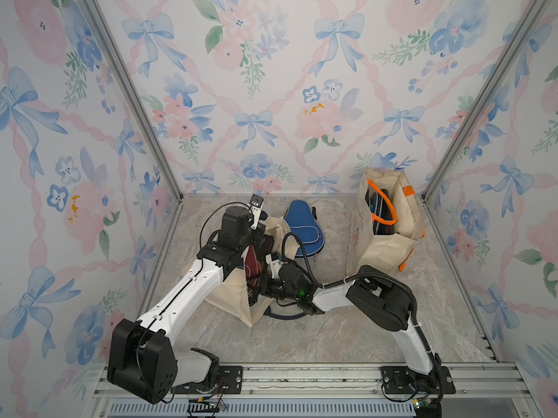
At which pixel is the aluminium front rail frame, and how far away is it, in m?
(256, 382), 0.765 m
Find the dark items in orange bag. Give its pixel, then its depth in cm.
(379, 207), 93.2 cm
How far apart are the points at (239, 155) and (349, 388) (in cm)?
91.3
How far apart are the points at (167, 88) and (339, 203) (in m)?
0.814
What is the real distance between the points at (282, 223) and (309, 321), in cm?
34.0
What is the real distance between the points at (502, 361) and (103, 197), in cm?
133.2
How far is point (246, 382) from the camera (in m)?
0.764
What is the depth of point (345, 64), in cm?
83.6
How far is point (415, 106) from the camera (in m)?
0.938
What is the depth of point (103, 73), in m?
0.772
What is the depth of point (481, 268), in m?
0.930
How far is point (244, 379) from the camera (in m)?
0.771
